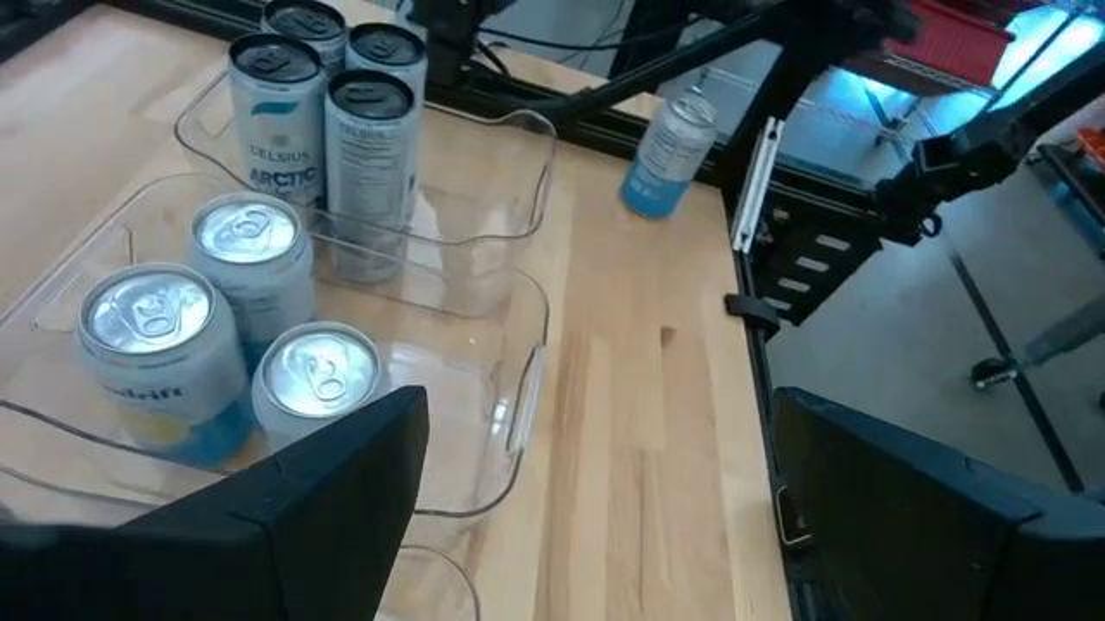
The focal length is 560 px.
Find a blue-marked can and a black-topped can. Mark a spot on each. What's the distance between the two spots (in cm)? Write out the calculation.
Blue-marked can: pixel (681, 131), depth ≈ 53.6 cm
Black-topped can: pixel (370, 97), depth ≈ 36.1 cm
Gap across the image ≈ 24.3 cm
Depth gap = 53.6 - 36.1 = 17.5 cm
Straight-line distance = √(gap across the image² + depth gap²) = √(24.3² + 17.5²) = 29.9 cm
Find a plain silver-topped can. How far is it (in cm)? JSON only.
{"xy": [159, 352], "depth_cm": 25.6}
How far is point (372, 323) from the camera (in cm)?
44.0
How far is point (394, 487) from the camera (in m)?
0.087
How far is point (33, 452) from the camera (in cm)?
32.2
